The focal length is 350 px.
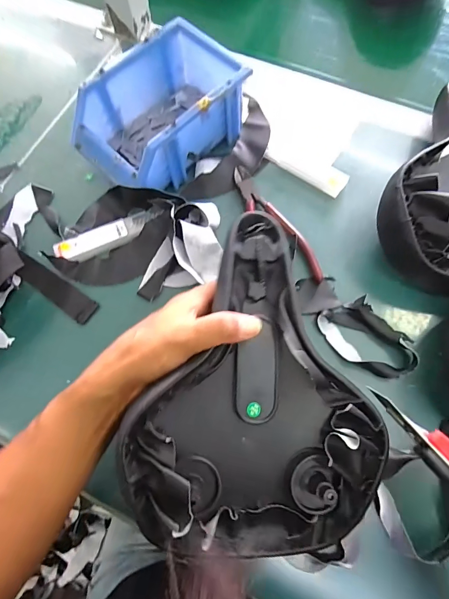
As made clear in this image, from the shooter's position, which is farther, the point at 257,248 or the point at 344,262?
the point at 344,262

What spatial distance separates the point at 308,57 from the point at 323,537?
670 mm

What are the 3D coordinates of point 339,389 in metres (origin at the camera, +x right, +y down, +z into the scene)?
(0.084, 0.065, 0.257)

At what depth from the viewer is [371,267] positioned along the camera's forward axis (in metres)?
0.373

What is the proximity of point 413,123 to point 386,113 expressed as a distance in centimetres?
3.5

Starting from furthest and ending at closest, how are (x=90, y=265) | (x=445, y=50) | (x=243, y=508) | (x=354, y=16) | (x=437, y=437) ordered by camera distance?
(x=354, y=16) > (x=445, y=50) > (x=90, y=265) > (x=243, y=508) > (x=437, y=437)

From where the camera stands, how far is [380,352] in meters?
0.336

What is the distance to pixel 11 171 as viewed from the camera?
431 millimetres

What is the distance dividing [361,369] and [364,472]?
0.324 feet

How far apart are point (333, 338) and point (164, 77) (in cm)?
36.7

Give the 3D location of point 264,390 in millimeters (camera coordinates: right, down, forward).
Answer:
(30, 69, 268)

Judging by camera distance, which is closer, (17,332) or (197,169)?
(17,332)

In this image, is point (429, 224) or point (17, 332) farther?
point (17, 332)

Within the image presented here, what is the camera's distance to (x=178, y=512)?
0.214m

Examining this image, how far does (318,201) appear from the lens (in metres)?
0.399

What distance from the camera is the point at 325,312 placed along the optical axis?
345mm

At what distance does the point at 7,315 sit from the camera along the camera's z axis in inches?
14.29

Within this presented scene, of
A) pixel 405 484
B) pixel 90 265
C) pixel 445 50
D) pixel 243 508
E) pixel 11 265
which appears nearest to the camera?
pixel 243 508

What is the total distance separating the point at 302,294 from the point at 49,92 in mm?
434

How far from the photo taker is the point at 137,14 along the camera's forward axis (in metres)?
0.473

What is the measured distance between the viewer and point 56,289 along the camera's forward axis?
362 mm

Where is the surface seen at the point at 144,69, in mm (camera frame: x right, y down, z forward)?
(-91, -263, 404)

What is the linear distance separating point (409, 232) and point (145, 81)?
0.339 m
